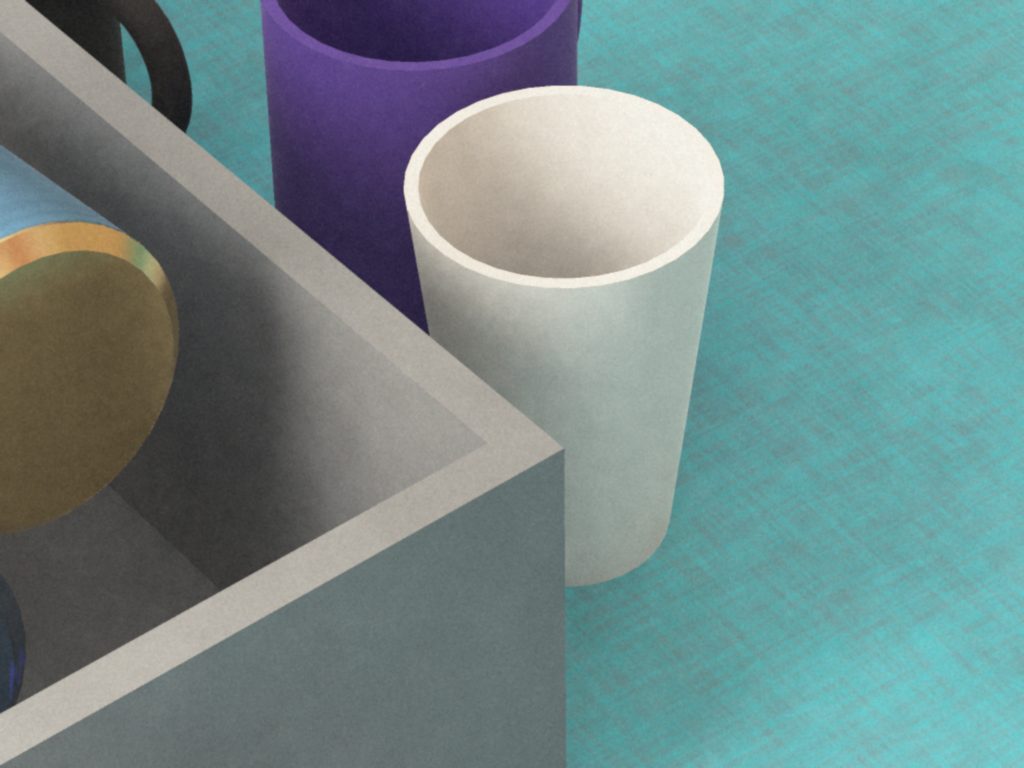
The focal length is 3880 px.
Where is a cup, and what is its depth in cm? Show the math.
Location: (585, 335)
Endpoints: (425, 311), (696, 356)
Span in the image = sqrt((696 - 425)**2 + (356 - 311)**2) = 275 px
True span ~ 6.0 cm
Depth = focal length * true span / span in the image = 3880 * 6.0 / 275 = 84.7 cm
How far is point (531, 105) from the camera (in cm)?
85.2
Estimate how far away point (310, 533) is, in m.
0.819
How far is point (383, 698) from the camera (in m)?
0.739
